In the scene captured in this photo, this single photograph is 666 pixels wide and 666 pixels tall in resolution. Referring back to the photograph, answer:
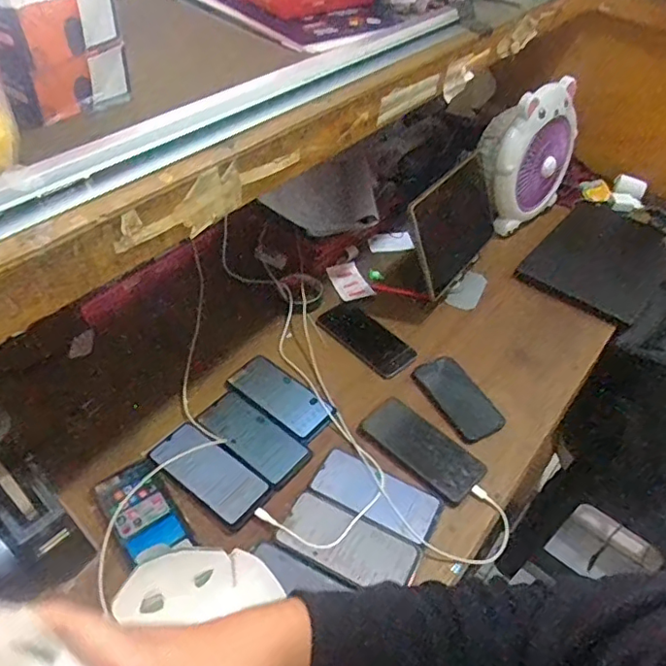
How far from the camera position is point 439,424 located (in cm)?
81.1

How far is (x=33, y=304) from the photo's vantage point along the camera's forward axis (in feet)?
1.478

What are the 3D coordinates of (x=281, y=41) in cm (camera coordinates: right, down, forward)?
(-6.6, -37.2, 73.6)

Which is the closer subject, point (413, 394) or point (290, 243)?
point (413, 394)

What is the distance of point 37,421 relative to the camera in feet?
2.403

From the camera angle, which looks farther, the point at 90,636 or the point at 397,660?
the point at 397,660

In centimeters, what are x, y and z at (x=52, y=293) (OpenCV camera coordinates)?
(-22.4, -3.1, 46.1)

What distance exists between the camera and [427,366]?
86.8cm

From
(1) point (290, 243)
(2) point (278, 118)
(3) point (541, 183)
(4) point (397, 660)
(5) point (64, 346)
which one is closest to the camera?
(4) point (397, 660)

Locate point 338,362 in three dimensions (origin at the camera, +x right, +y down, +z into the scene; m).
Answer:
(0.008, 0.045, 0.878)

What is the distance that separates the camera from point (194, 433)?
77.5 cm

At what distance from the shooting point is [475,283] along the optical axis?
1016 millimetres

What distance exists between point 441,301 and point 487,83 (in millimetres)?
397

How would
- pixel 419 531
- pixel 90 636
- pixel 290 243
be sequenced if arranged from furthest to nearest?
pixel 290 243
pixel 419 531
pixel 90 636

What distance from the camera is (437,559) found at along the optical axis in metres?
0.674

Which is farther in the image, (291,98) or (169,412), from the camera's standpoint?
(169,412)

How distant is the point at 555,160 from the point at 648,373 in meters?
0.425

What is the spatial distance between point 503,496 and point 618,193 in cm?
77.4

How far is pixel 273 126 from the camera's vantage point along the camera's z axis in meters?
0.595

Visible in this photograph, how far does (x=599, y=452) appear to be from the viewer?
1.145 meters

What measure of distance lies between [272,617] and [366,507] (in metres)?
0.410

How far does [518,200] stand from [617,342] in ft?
1.062

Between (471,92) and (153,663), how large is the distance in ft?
3.502
